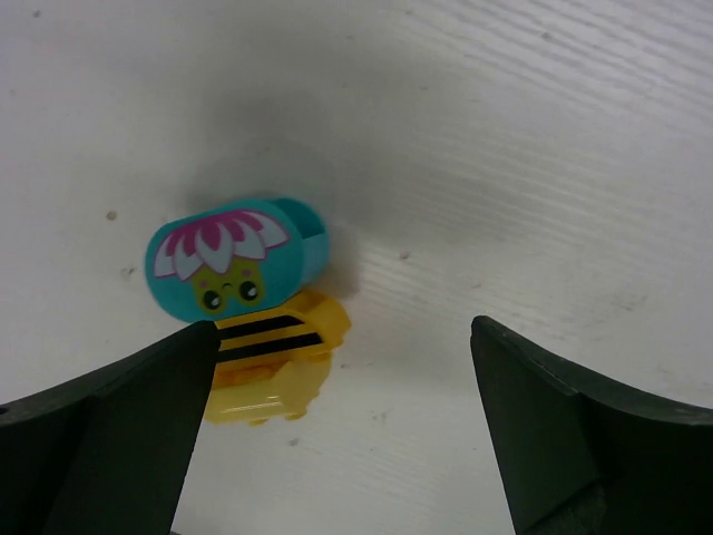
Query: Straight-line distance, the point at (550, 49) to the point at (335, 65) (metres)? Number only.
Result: 0.072
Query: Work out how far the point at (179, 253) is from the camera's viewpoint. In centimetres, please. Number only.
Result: 15.4
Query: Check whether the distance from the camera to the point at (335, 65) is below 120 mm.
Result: Nope
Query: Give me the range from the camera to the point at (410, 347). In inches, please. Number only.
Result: 7.9
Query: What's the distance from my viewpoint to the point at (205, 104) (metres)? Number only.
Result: 0.166
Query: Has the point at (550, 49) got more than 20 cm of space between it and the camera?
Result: Nope
